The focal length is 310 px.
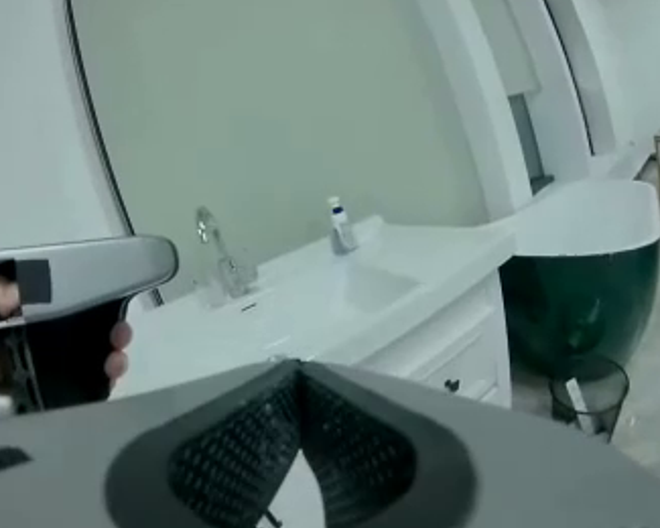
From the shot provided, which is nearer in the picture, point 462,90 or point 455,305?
point 455,305

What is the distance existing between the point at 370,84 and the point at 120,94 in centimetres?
94.3

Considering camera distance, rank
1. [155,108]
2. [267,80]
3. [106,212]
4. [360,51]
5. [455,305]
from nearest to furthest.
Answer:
1. [455,305]
2. [106,212]
3. [155,108]
4. [267,80]
5. [360,51]

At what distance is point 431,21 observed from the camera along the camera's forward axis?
1.212 m

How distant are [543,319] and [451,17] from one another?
1.369m

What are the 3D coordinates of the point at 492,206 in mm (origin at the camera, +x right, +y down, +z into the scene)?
(849, -282, 1486)

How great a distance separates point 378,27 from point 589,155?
178.5 cm

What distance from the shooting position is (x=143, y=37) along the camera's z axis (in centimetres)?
73.9

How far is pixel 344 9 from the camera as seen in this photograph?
1.033 metres

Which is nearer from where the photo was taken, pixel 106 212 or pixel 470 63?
pixel 106 212

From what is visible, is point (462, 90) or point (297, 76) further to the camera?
point (462, 90)

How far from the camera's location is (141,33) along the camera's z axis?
2.405 feet

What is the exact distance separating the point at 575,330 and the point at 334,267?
0.788 meters

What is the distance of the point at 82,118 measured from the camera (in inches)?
26.35

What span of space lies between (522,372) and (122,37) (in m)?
1.896

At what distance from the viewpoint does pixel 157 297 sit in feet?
2.919

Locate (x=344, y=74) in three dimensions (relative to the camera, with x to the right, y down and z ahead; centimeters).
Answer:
(6.4, -74.7, 107.2)

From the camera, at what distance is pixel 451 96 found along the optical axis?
52.68 inches

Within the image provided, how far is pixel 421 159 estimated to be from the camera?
50.53 inches

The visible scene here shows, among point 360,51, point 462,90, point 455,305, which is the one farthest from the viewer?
point 462,90

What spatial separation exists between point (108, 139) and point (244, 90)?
47.7 centimetres

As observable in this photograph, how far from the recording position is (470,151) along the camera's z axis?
56.13 inches

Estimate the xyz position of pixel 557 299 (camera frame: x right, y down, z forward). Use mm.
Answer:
(672, 123, 812)
